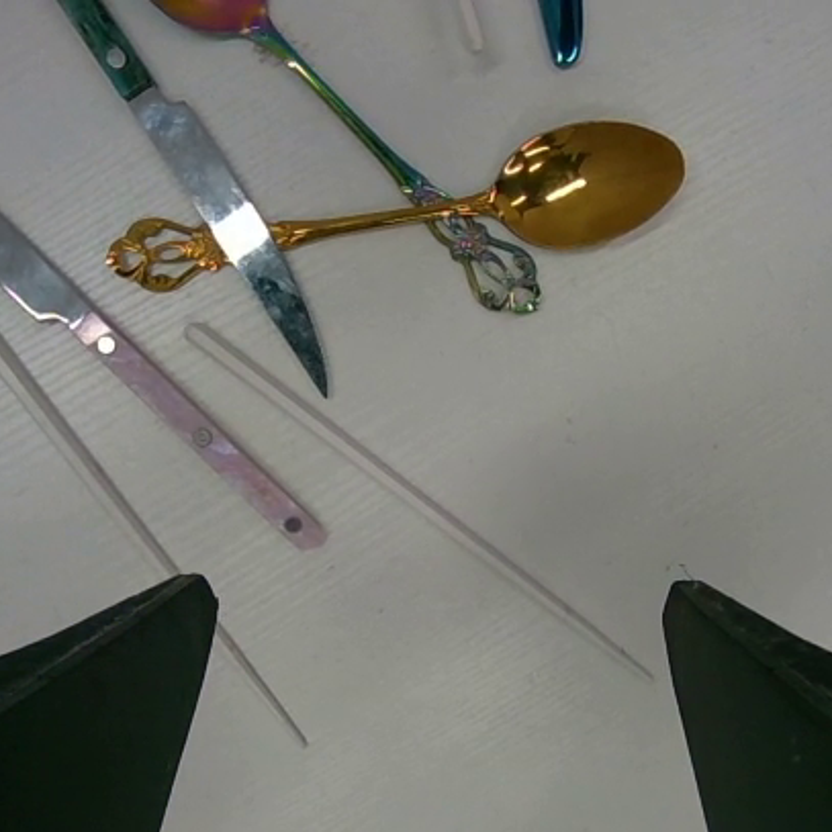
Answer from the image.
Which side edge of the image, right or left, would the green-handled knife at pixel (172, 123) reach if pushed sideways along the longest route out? Right
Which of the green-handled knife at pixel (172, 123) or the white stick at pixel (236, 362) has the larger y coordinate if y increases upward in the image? The green-handled knife
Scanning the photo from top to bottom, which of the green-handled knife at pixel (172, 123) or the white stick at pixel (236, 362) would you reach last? The white stick
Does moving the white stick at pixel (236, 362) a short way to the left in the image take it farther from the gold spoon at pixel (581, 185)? Yes
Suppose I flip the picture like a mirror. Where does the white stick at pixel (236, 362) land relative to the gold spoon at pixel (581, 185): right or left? Right
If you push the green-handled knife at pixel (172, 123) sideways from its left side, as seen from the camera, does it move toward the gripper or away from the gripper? Toward the gripper
